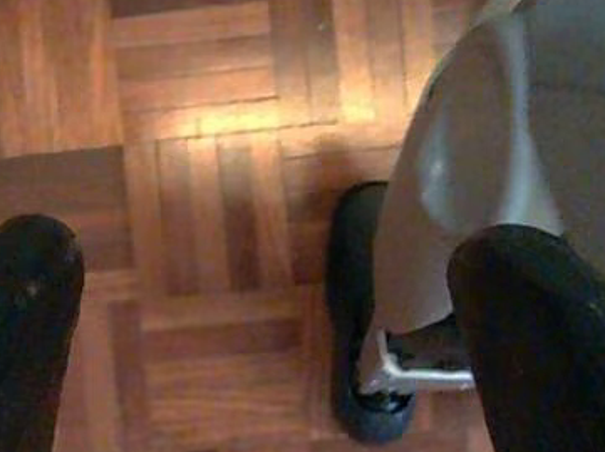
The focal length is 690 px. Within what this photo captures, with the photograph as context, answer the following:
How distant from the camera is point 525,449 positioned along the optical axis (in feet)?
0.29

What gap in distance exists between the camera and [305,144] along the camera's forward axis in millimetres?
567

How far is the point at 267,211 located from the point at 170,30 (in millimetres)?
169

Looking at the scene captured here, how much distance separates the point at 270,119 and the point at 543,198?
40.6cm

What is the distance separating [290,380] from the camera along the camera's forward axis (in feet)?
1.89

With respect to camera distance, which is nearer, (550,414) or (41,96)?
(550,414)

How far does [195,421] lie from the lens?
0.57 m

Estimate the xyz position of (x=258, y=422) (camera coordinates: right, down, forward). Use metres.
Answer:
(-0.037, 0.165, 0.576)

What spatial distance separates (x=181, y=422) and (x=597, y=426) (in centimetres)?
53.7

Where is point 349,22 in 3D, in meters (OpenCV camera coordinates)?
(0.037, -0.165, 0.562)

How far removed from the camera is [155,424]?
0.57 m

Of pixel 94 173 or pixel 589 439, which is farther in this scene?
pixel 94 173

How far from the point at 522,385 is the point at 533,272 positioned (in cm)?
1.4

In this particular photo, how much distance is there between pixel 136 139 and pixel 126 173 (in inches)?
1.15

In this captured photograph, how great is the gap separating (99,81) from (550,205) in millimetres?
457

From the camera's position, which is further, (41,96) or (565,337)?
(41,96)

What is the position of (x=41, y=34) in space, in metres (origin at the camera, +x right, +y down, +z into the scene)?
(-0.217, -0.160, 0.546)

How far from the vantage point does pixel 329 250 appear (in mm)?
562

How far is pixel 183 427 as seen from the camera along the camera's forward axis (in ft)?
1.88

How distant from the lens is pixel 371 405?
1.819 ft

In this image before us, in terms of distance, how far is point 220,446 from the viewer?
57.5 centimetres
